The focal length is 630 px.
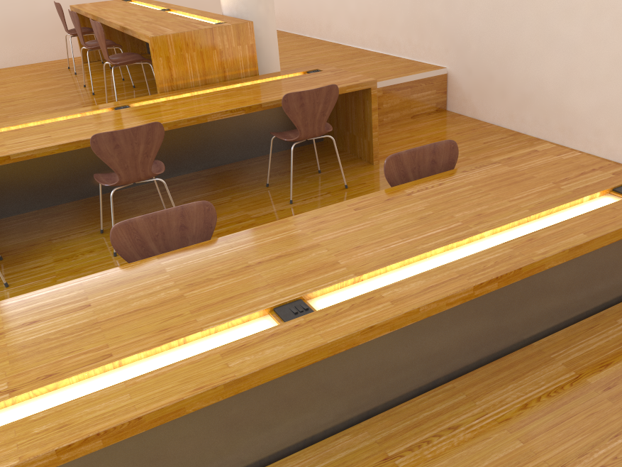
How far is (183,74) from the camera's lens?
4.40m

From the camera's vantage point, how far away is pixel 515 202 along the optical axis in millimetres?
2311

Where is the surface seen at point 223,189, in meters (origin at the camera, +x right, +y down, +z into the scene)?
(-0.60, -0.30, 4.29)

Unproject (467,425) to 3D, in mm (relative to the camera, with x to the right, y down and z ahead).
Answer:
(437, 535, 1755)

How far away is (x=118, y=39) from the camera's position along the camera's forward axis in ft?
23.2

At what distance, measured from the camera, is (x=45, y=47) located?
7.22m

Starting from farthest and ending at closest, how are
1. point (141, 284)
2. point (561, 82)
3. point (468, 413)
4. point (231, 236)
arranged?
point (561, 82)
point (231, 236)
point (141, 284)
point (468, 413)

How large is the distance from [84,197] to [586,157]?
3189 mm

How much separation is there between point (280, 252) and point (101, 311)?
1.95ft

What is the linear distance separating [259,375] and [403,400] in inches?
21.2

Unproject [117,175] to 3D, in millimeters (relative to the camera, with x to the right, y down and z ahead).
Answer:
(-1103, -330, 3586)

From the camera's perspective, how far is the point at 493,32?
488 centimetres

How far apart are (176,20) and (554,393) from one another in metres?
4.11

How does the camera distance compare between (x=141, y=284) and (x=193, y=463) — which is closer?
(x=193, y=463)

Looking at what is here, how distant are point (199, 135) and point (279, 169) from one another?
0.63 m

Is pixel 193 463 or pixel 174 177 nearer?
pixel 193 463

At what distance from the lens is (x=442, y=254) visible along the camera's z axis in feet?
6.72

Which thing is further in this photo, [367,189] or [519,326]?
[367,189]

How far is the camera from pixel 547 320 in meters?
2.08

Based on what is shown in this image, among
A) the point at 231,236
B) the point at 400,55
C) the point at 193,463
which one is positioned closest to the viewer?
the point at 193,463

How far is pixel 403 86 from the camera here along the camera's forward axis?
5.30 m

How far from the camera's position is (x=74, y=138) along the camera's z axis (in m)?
3.50

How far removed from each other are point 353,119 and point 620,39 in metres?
1.80
